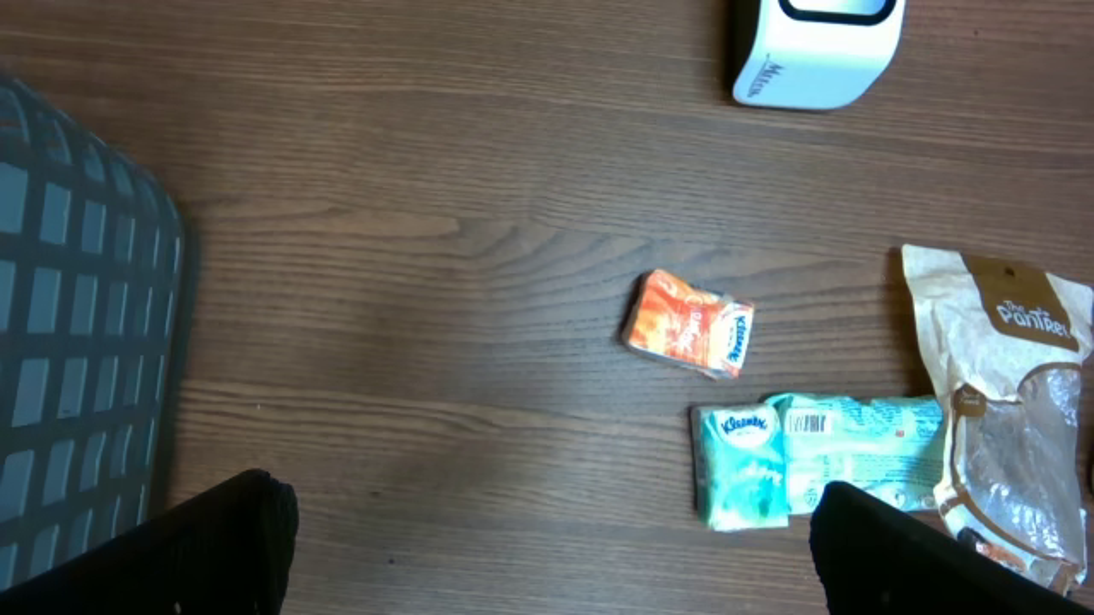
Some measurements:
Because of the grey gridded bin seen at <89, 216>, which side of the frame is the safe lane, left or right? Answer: Right
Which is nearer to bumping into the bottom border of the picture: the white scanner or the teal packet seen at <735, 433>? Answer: The teal packet
